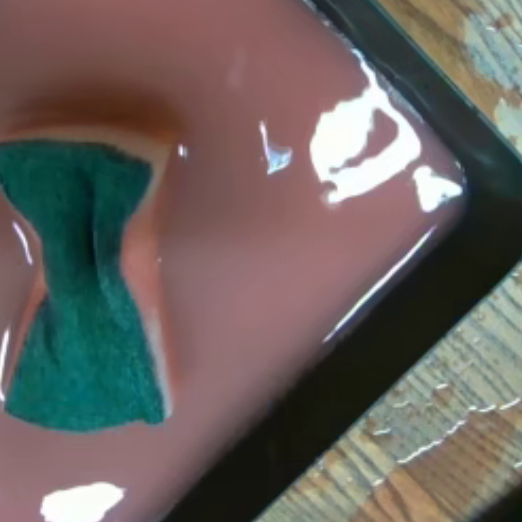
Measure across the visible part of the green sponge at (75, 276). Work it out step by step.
True span ≈ 8.8 cm
Opposite edges: (68, 140), (84, 430)
Span in pixels = √((84 - 68)² + (430 - 140)²) = 290 px
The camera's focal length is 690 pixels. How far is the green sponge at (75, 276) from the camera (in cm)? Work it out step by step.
Depth = focal length × true span / span in pixels = 690 × 8.8 / 290 = 20.9 cm
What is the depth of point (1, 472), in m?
0.24
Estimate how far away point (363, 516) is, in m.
0.27
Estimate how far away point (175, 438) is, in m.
0.24
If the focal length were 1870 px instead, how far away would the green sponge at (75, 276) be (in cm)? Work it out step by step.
Depth = focal length × true span / span in pixels = 1870 × 8.8 / 290 = 56.7 cm
